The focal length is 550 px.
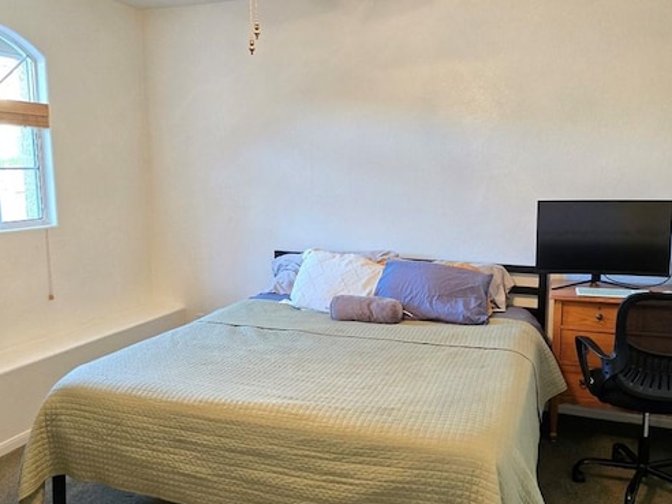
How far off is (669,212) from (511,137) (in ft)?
3.08

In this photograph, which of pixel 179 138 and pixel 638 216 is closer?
pixel 638 216

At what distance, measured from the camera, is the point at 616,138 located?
10.0 ft

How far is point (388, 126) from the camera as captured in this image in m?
3.51

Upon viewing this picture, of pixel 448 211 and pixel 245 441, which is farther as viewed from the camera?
pixel 448 211

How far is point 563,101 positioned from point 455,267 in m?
1.14

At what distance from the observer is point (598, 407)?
2.96m

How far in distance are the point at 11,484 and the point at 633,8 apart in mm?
3972

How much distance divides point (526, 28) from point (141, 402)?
9.19ft

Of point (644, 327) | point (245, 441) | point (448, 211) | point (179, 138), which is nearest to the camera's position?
point (245, 441)

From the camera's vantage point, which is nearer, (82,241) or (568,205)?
(568,205)

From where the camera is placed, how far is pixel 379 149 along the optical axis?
3553mm

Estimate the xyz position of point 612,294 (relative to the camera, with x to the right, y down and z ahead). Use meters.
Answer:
(1.41, 0.22, 2.79)

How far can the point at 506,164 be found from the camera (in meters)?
3.27

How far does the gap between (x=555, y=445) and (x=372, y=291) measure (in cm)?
126

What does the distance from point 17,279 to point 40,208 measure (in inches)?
18.8

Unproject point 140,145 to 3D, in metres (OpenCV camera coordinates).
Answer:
(-1.44, -0.79, 4.13)

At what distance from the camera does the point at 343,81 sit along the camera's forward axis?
141 inches

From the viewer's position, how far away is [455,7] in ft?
10.7

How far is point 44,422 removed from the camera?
219 cm

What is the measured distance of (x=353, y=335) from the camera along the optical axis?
2.69 metres

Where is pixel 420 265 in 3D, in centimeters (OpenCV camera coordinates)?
(47, 8, 310)

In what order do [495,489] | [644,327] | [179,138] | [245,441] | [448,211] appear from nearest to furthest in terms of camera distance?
[495,489] < [245,441] < [644,327] < [448,211] < [179,138]
